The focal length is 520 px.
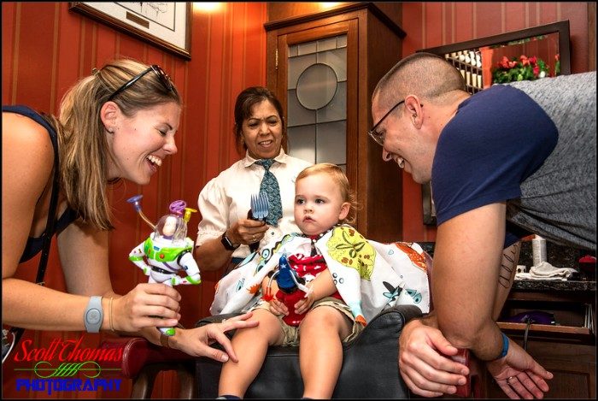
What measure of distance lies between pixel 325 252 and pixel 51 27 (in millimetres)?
1698

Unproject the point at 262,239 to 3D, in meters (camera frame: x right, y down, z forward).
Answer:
(-0.19, 0.21, 2.74)

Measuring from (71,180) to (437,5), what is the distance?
3098 mm

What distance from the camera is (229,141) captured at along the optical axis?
12.0 ft

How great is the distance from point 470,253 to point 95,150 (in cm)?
120

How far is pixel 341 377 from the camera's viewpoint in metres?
1.60

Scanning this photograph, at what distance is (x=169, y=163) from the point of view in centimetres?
317

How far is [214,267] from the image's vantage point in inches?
110

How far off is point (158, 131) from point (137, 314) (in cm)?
69

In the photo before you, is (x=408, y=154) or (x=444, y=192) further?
(x=408, y=154)

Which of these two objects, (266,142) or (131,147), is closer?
(131,147)

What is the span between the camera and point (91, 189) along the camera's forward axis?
5.58ft

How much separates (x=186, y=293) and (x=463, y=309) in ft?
7.29

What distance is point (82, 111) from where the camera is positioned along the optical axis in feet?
5.64

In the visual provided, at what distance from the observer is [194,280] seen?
131 cm

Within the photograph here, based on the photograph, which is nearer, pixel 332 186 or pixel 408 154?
pixel 408 154

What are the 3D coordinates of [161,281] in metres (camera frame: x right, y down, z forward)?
(-0.36, 0.21, 1.38)

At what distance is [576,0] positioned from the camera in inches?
130

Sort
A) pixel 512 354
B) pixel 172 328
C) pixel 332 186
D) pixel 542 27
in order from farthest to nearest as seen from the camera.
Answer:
pixel 542 27
pixel 332 186
pixel 512 354
pixel 172 328

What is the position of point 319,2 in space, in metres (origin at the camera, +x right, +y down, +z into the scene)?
(0.15, -1.43, 3.79)

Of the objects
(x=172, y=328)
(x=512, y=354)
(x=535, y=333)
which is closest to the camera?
(x=172, y=328)

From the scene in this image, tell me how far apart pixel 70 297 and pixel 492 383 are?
90.6 inches

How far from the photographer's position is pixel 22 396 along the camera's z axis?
232 centimetres
